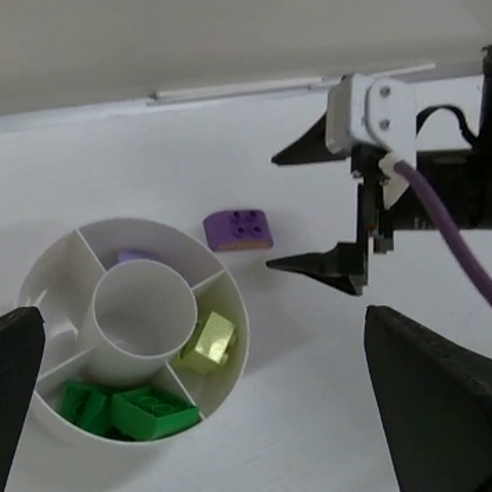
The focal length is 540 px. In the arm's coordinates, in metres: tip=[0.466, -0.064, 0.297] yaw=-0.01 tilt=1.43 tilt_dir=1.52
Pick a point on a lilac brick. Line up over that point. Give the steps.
Lilac brick: at (231, 230)
Going straight down, the gripper lands at: (103, 453)
Offset right in the picture: about 0.097 m
Offset up in the picture: about 0.207 m
Picture right, in the arm's axes = (cos(yaw), sin(yaw)) = (cos(-0.01), sin(-0.01)) = (1.000, -0.010)
Picture up, in the arm's axes = (-sin(yaw), cos(yaw)) = (0.010, 1.000)
Move = offset right * picture right + offset up * picture up = 0.097 * (1.000, -0.010) + 0.207 * (0.010, 1.000) = (0.099, 0.206) m
New position = tip + move = (0.466, -0.064) + (0.099, 0.206) = (0.565, 0.142) m
Length of the move = sqrt(0.099^2 + 0.206^2) = 0.229 m
Lined up already (within 0.02 m)? 0.229 >= 0.02, so no
